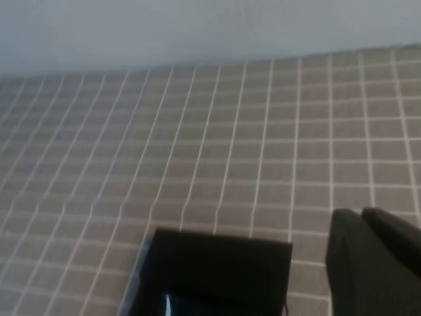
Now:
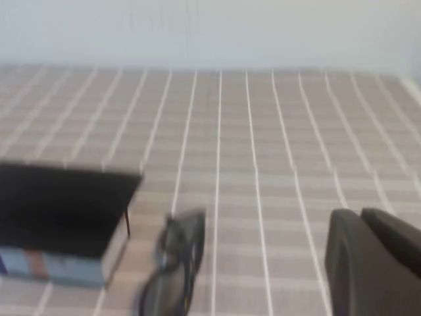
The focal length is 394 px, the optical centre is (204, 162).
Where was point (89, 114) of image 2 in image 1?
[225, 152]
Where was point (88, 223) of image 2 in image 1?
out of view
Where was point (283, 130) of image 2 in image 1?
out of view
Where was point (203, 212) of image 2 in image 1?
hidden
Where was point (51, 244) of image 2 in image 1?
out of view
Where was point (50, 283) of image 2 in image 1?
out of view
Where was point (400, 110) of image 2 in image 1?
out of view
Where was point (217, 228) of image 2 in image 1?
out of view
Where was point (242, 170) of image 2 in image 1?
hidden
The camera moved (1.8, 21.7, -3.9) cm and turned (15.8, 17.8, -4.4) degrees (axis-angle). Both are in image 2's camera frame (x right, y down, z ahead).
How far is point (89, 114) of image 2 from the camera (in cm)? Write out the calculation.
Same point in image 1: (225, 152)
Lens distortion: small
Without the rotation = (225, 152) rotated by (-15.8, -17.8, 4.4) degrees = (95, 262)
Disparity in y = 262 - 114 = 148 px
Pixels from centre = 262 - 162 = 100 px
Depth = (focal length × move down - pixels from centre × move ahead) / disparity = (394 × 21.7 - 100 × (-3.9)) / 148 = (8549.8 - (-390)) / 148 = 8939.8 / 148 = 60.4 cm
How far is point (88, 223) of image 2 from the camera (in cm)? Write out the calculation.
Same point in image 1: out of view, so can't triangulate
Depth by eye ≈ 36.8 cm
